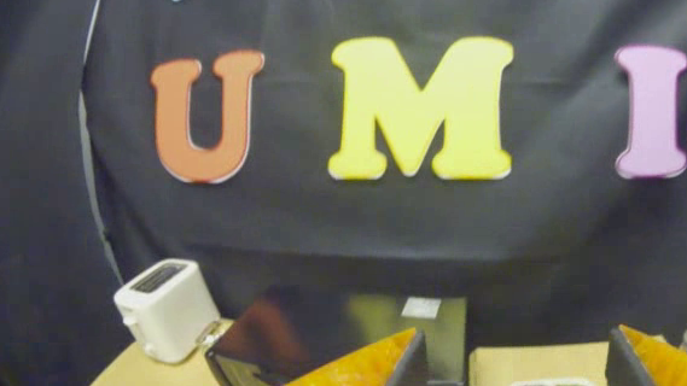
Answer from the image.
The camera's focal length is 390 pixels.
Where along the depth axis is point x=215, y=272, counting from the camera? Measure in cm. 89.7 centimeters
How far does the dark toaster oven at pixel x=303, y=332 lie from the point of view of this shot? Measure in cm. 51.5 centimeters
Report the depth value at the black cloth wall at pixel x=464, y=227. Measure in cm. 72.2 centimeters
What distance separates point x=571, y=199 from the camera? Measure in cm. 63.4 centimeters
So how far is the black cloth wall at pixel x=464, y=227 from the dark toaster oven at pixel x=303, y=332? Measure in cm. 39.3 centimeters
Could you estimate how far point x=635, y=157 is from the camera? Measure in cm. 56.5 centimeters
